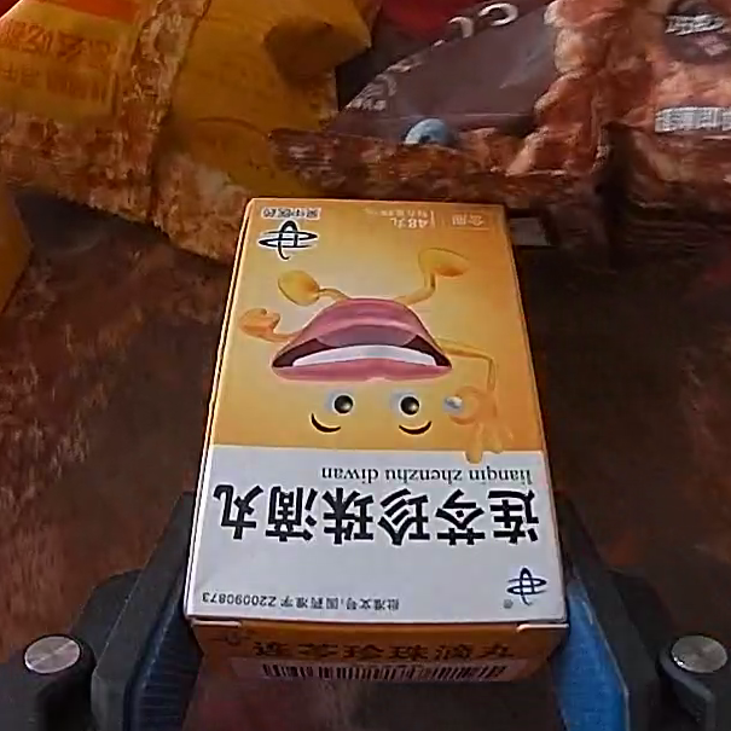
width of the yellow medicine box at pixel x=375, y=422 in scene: 2.0 inches
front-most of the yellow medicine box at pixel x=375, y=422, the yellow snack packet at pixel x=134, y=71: the yellow medicine box
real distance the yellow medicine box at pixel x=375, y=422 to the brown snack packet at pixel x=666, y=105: 3.0 inches
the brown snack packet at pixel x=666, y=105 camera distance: 4.9 inches
